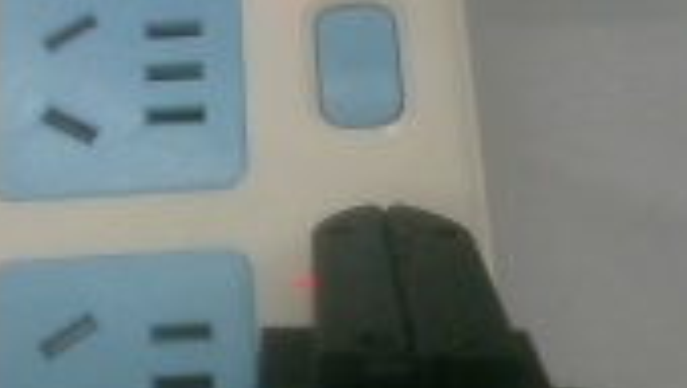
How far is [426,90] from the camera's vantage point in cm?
12.1

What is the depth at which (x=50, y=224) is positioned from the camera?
0.11 m

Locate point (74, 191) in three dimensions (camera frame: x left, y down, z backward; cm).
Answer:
(3.5, 0.0, -11.4)

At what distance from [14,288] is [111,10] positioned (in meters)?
0.04

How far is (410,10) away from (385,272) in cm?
5.1

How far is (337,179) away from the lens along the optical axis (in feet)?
0.38

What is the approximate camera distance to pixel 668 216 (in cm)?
14.8

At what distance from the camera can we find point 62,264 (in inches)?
4.38

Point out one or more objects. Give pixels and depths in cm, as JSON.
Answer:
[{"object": "power strip", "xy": [119, 204], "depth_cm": 11.4}, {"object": "blue rocker switch", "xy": [357, 62], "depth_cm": 12.1}]

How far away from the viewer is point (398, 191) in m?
0.12

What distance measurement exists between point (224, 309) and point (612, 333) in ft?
0.22

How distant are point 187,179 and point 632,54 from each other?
84 millimetres

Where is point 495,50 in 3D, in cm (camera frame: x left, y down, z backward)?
(-2.6, -2.5, -15.5)

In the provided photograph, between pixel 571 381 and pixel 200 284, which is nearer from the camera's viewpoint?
pixel 200 284

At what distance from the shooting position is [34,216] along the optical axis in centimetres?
11.3

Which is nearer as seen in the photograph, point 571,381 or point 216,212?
point 216,212

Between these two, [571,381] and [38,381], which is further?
[571,381]

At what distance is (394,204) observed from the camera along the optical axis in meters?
0.12
